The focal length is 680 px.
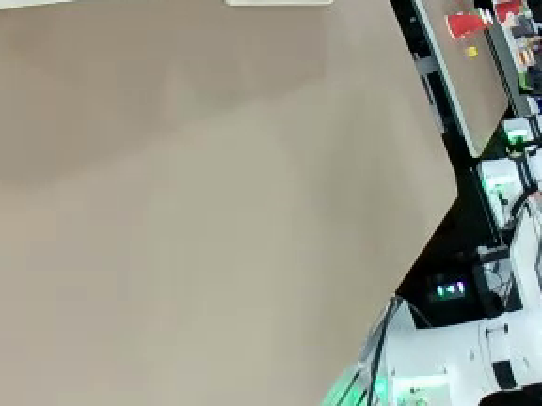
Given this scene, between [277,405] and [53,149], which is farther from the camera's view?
[277,405]

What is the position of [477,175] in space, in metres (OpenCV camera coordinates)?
(0.604, -0.085, 1.943)

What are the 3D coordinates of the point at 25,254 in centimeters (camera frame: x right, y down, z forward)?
(-11.4, 2.3, 30.3)

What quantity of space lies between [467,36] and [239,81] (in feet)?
6.64

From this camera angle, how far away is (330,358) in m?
0.53

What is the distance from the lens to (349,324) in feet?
1.90

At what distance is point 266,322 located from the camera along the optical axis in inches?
18.31

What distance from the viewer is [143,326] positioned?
0.36 m

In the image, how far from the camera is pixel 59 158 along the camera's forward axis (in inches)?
13.36

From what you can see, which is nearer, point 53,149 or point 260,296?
point 53,149

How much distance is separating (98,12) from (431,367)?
0.72m

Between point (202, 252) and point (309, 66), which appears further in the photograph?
point (309, 66)

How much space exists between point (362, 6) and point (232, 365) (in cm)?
63.4

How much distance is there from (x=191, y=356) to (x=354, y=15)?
1.970ft

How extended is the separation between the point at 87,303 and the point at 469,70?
2094mm

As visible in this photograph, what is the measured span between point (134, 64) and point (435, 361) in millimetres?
689

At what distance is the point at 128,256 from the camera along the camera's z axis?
365 mm

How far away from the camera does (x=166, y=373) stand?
0.36 metres

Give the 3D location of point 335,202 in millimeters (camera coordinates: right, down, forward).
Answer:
(60, -1, 626)

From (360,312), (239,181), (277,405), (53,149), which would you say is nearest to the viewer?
(53,149)

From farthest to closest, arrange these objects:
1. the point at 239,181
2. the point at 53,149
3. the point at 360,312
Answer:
1. the point at 360,312
2. the point at 239,181
3. the point at 53,149

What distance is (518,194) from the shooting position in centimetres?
201.8

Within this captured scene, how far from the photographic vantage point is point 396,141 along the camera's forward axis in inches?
33.65
